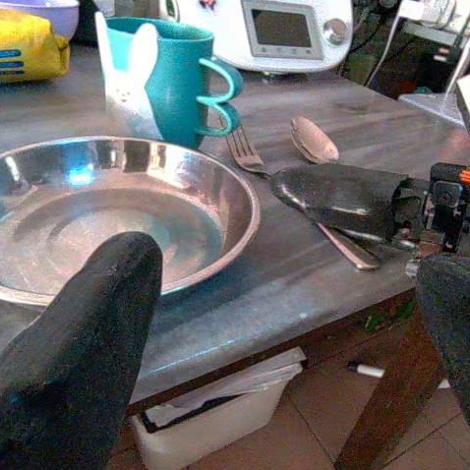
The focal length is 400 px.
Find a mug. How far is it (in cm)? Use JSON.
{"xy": [156, 76], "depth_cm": 25.6}
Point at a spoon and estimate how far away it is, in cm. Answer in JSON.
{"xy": [312, 142], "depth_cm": 35.6}
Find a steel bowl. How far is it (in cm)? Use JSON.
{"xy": [28, 211], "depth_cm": 22.0}
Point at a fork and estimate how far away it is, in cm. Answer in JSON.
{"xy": [242, 149], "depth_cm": 34.6}
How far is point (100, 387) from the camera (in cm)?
6.7
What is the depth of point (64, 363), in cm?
5.7
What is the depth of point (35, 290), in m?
0.181
